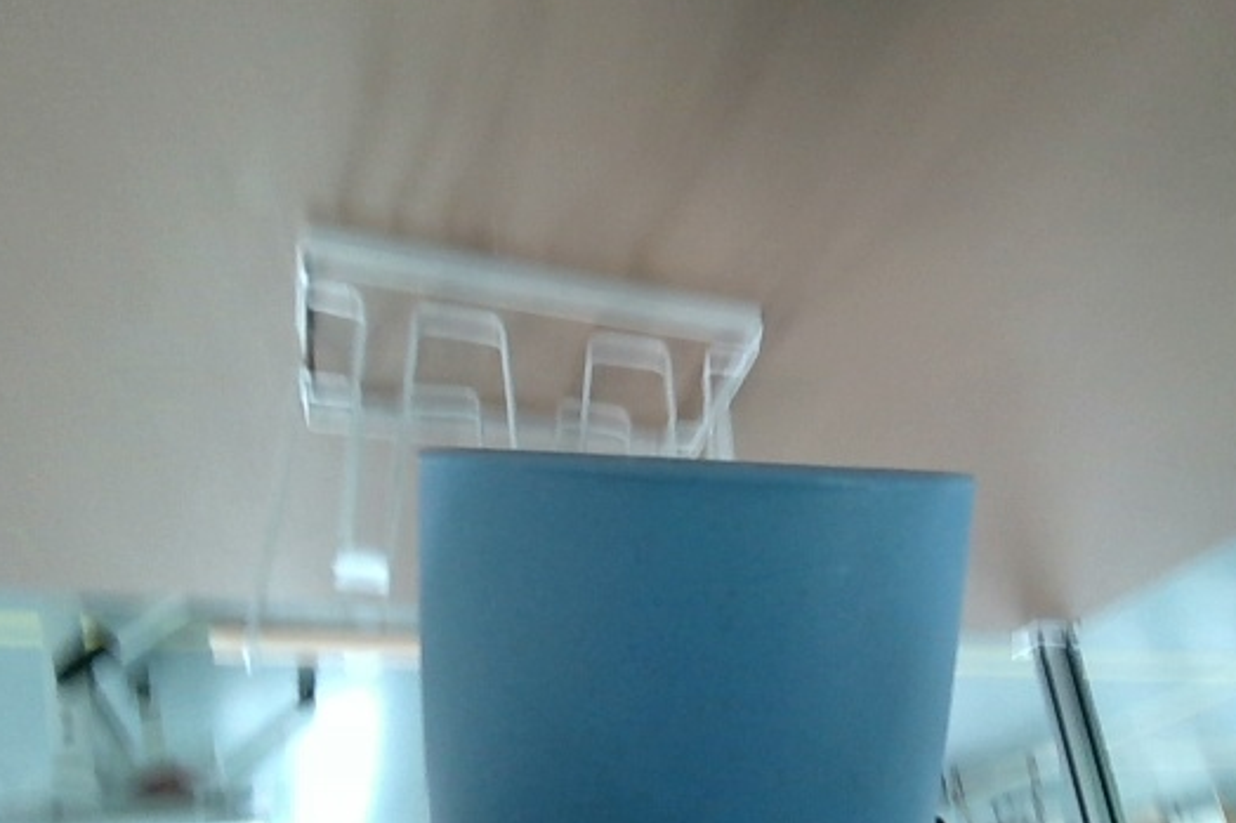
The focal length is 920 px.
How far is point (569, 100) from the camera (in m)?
0.366
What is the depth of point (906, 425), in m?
0.610
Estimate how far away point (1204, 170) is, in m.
0.439
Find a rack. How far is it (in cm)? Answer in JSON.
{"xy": [529, 361], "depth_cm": 50.4}
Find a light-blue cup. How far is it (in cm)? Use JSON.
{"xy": [694, 727], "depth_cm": 11.6}
